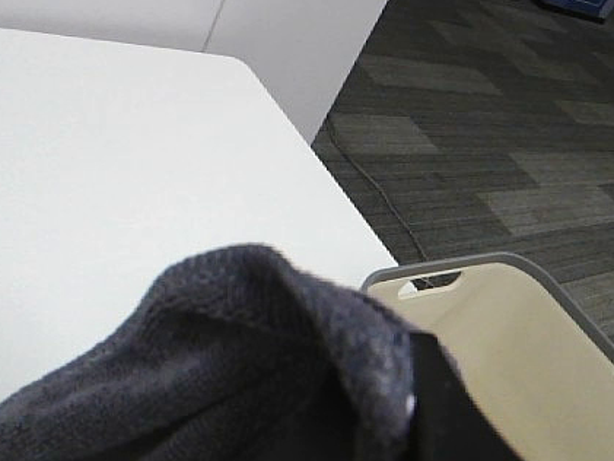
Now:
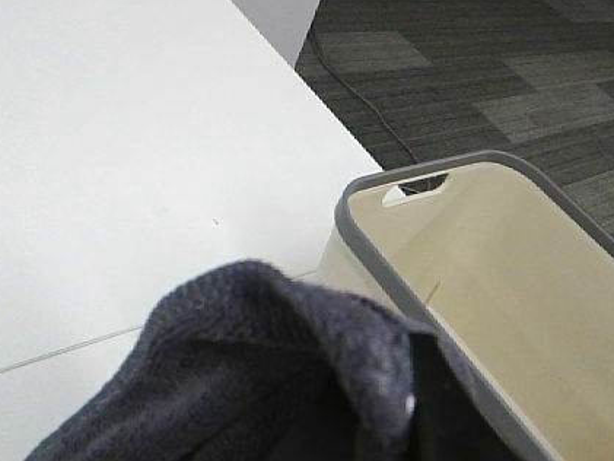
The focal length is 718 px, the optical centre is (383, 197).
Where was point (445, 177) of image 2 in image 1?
[458, 275]
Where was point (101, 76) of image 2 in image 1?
[132, 145]
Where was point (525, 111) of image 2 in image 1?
[528, 206]
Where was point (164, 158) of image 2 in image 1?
[184, 229]
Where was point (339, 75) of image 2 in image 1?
[349, 154]
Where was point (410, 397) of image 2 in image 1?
on the gripper
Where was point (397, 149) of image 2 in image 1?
[400, 232]
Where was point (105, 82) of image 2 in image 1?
[136, 151]
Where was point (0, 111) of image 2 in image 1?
[34, 172]
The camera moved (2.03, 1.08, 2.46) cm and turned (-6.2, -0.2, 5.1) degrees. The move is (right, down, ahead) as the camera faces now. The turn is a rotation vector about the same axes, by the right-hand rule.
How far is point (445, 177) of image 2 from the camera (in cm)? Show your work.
Same point in image 1: (458, 275)
Lens distortion: small
Without the rotation = (458, 275) rotated by (6.2, 0.2, -5.1) degrees = (463, 190)
Parallax in x = 463 - 445 = 18 px
Pixels from centre = 463 - 383 = 80 px
Depth = (focal length * move right - pixels from centre * move ahead) / parallax = (718 * 2.03 - 80 * 2.46) / 18 = (1457.54 - 196.8) / 18 = 1260.74 / 18 = 70.0 cm
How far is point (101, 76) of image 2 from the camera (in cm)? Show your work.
Same point in image 1: (132, 145)
Lens distortion: small
Without the rotation = (132, 145) rotated by (6.2, 0.2, -5.1) degrees = (125, 89)
Parallax in x = 125 - 101 = 24 px
Pixels from centre = 125 - 383 = -258 px
Depth = (focal length * move right - pixels from centre * move ahead) / parallax = (718 * 2.03 - (-258) * 2.46) / 24 = (1457.54 - (-634.68)) / 24 = 2092.22 / 24 = 87.2 cm
